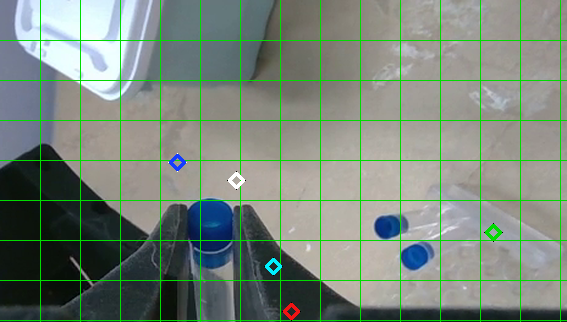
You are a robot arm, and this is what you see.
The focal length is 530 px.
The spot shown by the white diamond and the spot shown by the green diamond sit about 23.4 cm from each other.
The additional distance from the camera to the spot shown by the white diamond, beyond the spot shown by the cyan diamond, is 40.7 cm.
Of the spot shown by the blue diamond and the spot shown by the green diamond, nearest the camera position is the spot shown by the green diamond.
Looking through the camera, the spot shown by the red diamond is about 7.7 cm away.
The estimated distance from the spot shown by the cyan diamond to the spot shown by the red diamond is 2.1 cm.
